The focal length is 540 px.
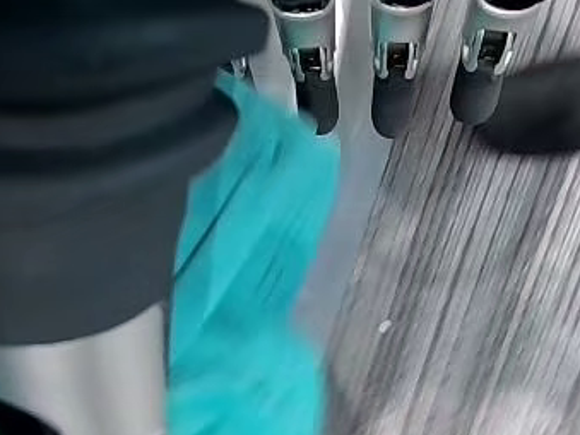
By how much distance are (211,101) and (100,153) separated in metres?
0.013

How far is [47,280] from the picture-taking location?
0.197ft

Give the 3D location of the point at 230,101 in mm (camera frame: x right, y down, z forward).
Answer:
(-7, -13, 64)

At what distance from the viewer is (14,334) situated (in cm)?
6.4

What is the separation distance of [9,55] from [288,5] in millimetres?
99

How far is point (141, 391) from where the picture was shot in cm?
7.2

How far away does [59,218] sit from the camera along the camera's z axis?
5.6 cm

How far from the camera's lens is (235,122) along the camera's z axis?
0.212ft

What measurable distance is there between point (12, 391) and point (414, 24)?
0.123 metres

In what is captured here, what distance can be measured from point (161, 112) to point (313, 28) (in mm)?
96

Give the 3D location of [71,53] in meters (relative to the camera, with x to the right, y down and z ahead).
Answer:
(-0.017, -0.013, 0.046)

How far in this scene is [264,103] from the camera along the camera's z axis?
0.142m

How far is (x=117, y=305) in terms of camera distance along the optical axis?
0.064 m

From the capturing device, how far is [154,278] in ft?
0.217

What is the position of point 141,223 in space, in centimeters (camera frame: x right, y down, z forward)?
(-1.6, 0.1, 6.1)

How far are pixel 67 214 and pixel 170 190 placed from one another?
1.0 cm

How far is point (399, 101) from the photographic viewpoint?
17.1 cm
